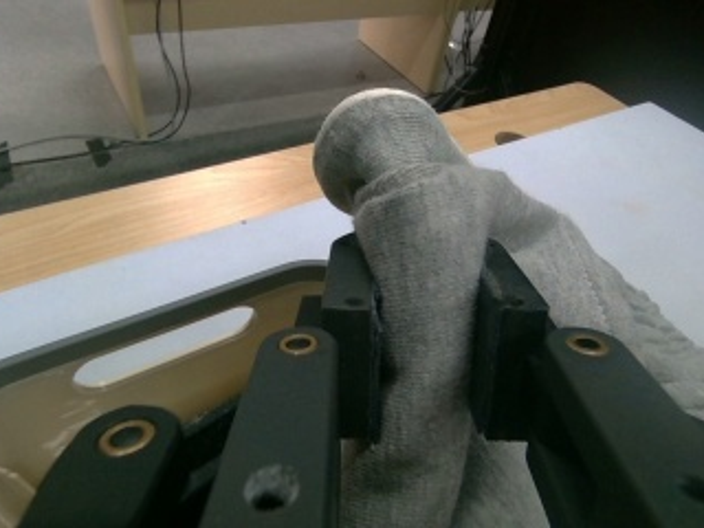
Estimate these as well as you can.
Is the tray at (29, 372) or is the fabric at (430, 331) the farther one from the camera? Use a full sentence.
Of the tray at (29, 372) and the fabric at (430, 331), the camera is farther from the tray.
From where the camera is, is pixel (267, 320) the more distant one compared to pixel (80, 344)? True or false?
true
Along the viewing direction, how far away is pixel (548, 126)? Tell me briefly.
Pixel (548, 126) is at a depth of 606 mm.
What's the distance to pixel (518, 375) from the camera position? Tell me briefly.
From the lens, pixel (518, 375) is about 77 mm away.
Find the distance between pixel (513, 40) and the camera. Use a full sentence.
Relative to the camera, pixel (513, 40) sits at a depth of 1496 mm.
Depth estimate for pixel (34, 489), please. Tell me briefly.
The photo places pixel (34, 489) at a depth of 223 mm.
Pixel (566, 370) is less than 29 mm from camera, true? True or false?
false
How far apart are pixel (34, 489) and the tray at (29, 372) in real space, point to point? Use a full sentence.
The direct distance between pixel (34, 489) and the tray at (29, 372) works out to 69 mm.
